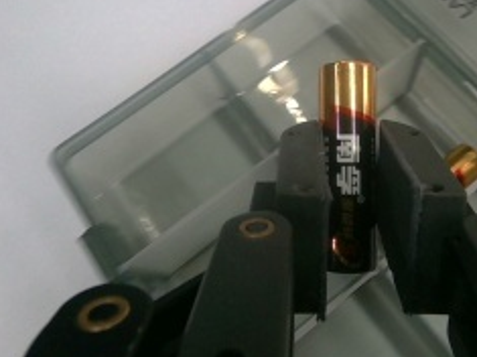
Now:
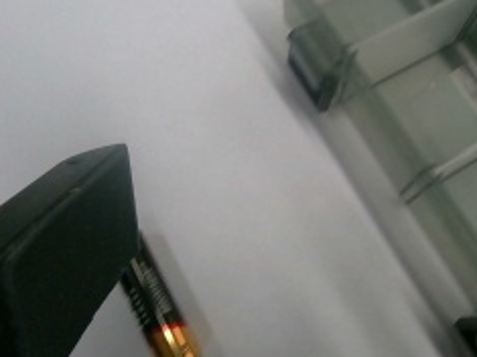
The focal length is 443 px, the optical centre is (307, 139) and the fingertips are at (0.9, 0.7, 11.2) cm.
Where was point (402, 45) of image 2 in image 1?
[190, 237]
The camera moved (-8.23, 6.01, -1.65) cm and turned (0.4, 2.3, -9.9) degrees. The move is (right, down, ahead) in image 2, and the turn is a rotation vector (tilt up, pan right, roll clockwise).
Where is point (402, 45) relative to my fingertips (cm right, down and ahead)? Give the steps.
In image 1: (190, 237)
Lens distortion: small
With the camera's turn undone = (190, 237) rotated by (-0.4, -2.3, 9.9) degrees = (155, 218)
Disparity in x = 155 - 402 = -247 px
Pixels from centre = 155 - 307 = -152 px
Depth = (focal length * move right - pixels from centre * move ahead) / disparity = (443 * (-8.23) - (-152) * (-1.65)) / (-247) = (-3645.89 - 250.8) / (-247) = -3896.69 / (-247) = 15.8 cm
Right of the camera = (x - centre x) * depth / focal length = (402 - 307) * 15.8 / 443 = 3.4 cm
Down from the camera = (y - centre y) * depth / focal length = (45 - 139) * 15.8 / 443 = -3.4 cm
Offset = (right, down, depth) - fingertips = (3.4, -3.4, 15.8) - (0.9, 0.7, 11.2) = (2.5, -4.1, 4.6) cm
Between the fingers? no
